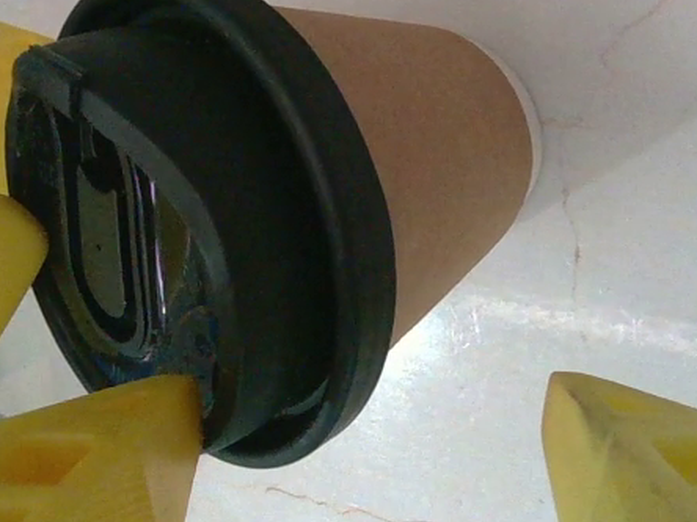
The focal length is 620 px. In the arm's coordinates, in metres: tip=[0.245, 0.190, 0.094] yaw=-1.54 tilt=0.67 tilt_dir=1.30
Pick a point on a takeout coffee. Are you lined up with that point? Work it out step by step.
Takeout coffee: pixel (416, 149)
Going straight down, the gripper lands at: (374, 400)
Gap right in the picture ~ -0.006 m (measured parallel to the ground, though from here the point appears right of the landing spot)
Gap up in the picture ~ 0.035 m
Picture right, in the arm's axes = (cos(yaw), sin(yaw)) = (cos(-1.54), sin(-1.54)) = (0.031, -1.000)
Picture up, in the arm's axes = (-sin(yaw), cos(yaw)) = (1.000, 0.031)
Move = gap right * picture right + gap up * picture up = -0.006 * (0.031, -1.000) + 0.035 * (1.000, 0.031) = (0.035, 0.007) m
Target = tip + move = (0.245, 0.190) + (0.035, 0.007) = (0.280, 0.197) m
Distance to move = sqrt(0.035**2 + 0.007**2) = 0.036 m
Lined up (within 0.02 m)? 0.036 >= 0.02, so no
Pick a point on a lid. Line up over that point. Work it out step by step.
Lid: pixel (306, 212)
Going straight down, the gripper lands at: (374, 400)
Gap right in the picture ~ -0.006 m
Gap up in the picture ~ 0.032 m
Picture right, in the arm's axes = (cos(yaw), sin(yaw)) = (cos(-1.54), sin(-1.54)) = (0.031, -1.000)
Picture up, in the arm's axes = (-sin(yaw), cos(yaw)) = (1.000, 0.031)
Move = gap right * picture right + gap up * picture up = -0.006 * (0.031, -1.000) + 0.032 * (1.000, 0.031) = (0.032, 0.007) m
Target = tip + move = (0.245, 0.190) + (0.032, 0.007) = (0.277, 0.197) m
Distance to move = sqrt(0.032**2 + 0.007**2) = 0.033 m
Already lined up (within 0.02 m)? 0.033 >= 0.02, so no
